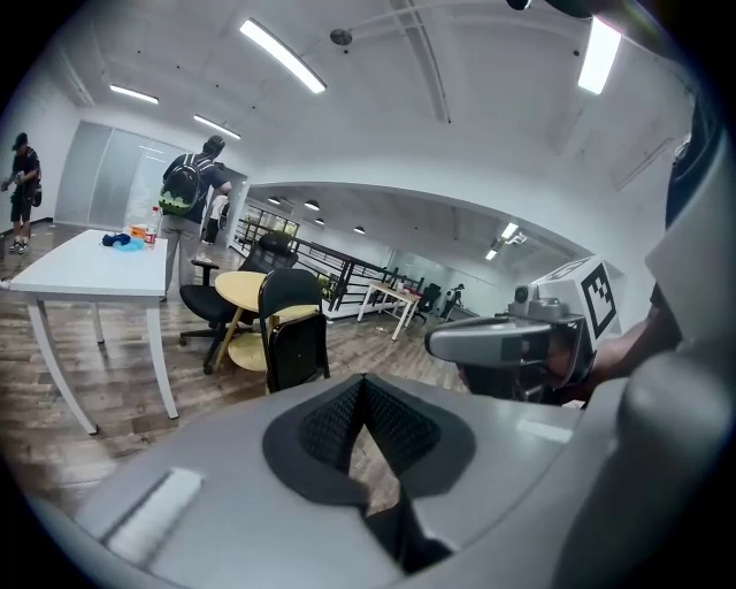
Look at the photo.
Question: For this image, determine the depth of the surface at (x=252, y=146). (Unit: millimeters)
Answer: 3537 mm

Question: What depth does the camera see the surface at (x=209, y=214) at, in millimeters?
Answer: 3698 mm

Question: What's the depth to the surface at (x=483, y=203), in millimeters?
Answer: 1661 mm

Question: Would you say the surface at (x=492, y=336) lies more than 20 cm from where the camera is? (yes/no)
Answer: no

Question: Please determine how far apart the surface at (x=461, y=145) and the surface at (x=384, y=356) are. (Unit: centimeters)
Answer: 297.9 cm

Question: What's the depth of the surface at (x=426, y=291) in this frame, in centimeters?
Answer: 470.5 cm

